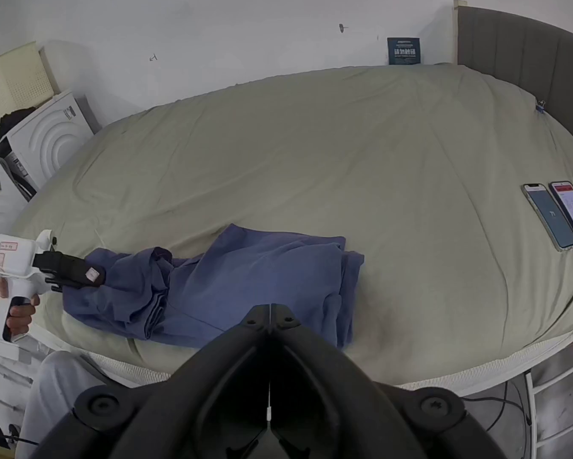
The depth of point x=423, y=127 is 0.449 metres.
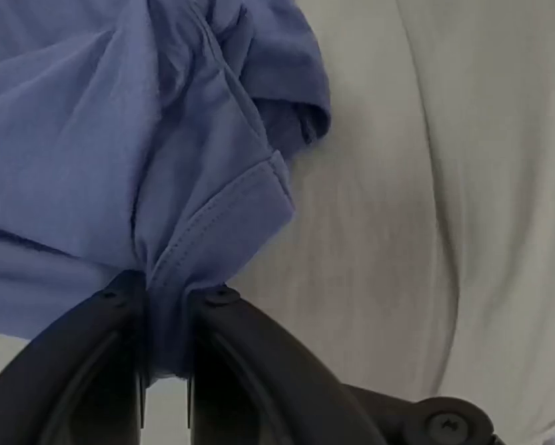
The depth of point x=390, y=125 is 0.168 metres.
